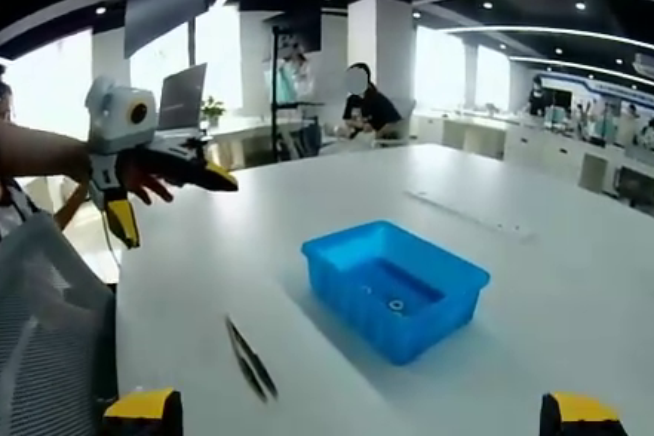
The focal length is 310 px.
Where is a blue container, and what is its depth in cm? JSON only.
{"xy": [393, 285], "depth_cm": 35.9}
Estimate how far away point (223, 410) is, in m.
0.205
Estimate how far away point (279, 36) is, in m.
1.684
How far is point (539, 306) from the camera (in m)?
0.322
